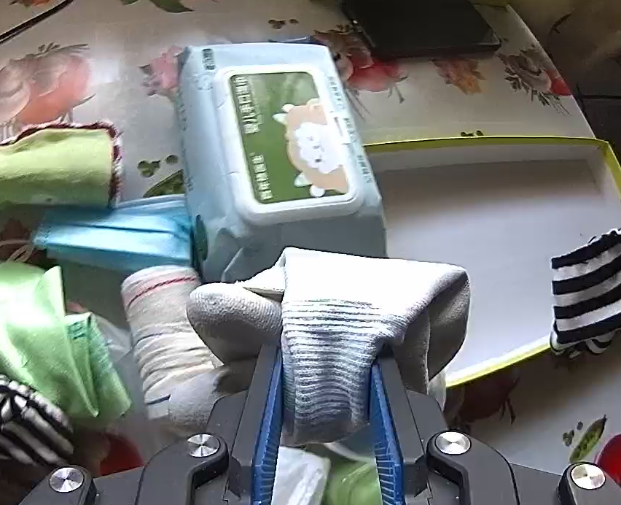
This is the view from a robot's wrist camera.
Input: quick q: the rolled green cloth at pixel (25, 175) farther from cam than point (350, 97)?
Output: No
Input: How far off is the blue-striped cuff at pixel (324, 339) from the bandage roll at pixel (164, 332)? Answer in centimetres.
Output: 11.1
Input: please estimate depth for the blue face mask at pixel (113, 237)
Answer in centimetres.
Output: 21.2
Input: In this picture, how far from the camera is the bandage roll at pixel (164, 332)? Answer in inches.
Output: 7.8
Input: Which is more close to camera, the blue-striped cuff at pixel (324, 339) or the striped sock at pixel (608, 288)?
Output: blue-striped cuff
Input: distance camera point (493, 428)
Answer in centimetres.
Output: 26.9
